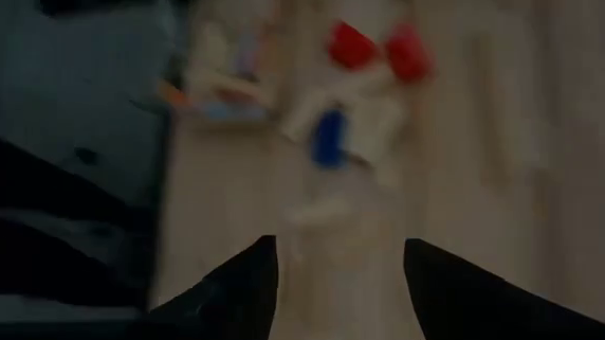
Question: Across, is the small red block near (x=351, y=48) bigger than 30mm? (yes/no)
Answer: Yes

